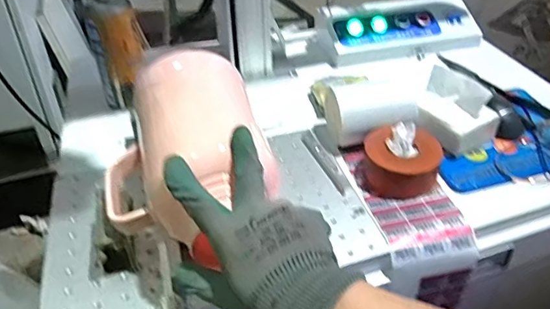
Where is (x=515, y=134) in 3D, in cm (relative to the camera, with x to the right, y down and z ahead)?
(35.8, -2.8, 67.2)

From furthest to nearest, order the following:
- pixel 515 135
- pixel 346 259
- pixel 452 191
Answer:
pixel 515 135
pixel 452 191
pixel 346 259

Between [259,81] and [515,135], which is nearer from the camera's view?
[515,135]

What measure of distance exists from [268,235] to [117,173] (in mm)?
227

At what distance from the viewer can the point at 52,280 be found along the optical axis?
51.6cm

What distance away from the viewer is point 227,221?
398mm

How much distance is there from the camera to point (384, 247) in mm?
527

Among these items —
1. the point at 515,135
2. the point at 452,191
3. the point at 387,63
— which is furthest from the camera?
the point at 387,63

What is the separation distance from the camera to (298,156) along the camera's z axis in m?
0.653

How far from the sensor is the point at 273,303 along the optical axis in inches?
14.35

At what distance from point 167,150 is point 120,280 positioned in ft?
0.446

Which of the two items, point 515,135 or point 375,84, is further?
point 375,84

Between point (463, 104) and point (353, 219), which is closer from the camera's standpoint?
point (353, 219)

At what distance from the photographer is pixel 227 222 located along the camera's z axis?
39.7cm

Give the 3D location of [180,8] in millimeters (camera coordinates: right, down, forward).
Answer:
(-363, -583, 1937)

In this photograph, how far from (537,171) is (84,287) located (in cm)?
56.0

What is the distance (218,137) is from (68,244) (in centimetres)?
19.7

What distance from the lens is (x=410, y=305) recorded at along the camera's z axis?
337 millimetres

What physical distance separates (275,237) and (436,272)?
0.250m

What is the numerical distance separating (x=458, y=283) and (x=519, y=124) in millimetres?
272

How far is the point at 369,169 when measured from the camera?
60.5cm

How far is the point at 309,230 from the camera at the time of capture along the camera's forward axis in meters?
0.388

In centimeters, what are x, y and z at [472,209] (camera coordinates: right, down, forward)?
(24.4, 6.8, 57.2)
